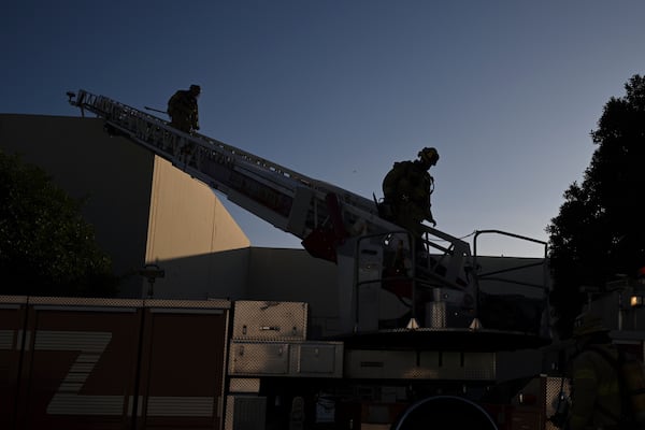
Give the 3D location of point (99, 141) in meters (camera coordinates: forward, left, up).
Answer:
(16.56, 5.15, 1.70)

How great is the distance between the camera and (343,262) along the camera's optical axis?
759 centimetres

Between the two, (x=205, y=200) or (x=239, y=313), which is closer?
(x=239, y=313)

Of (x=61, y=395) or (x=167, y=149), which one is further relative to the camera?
(x=167, y=149)

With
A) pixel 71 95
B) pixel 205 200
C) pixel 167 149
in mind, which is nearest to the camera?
pixel 167 149

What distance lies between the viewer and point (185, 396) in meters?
6.59

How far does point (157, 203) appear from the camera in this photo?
16.8m

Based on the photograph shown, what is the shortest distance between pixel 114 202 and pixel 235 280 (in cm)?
874

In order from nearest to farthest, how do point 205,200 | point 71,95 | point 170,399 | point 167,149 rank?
1. point 170,399
2. point 167,149
3. point 71,95
4. point 205,200

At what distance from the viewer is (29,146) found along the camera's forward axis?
16.3m

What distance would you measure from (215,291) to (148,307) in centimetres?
1545

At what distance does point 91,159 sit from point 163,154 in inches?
140

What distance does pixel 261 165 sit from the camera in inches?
459

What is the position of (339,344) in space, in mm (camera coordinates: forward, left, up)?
(6770, -157, -1222)

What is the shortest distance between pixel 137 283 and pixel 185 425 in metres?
9.39

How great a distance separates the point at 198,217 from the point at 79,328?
1412cm

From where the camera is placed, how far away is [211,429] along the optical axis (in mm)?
6555

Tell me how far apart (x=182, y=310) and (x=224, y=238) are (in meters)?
17.2

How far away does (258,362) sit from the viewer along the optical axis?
6688 millimetres

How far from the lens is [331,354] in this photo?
6.72 metres

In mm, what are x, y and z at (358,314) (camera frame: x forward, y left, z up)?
(6656, -334, -922)

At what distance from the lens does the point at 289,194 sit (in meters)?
10.2
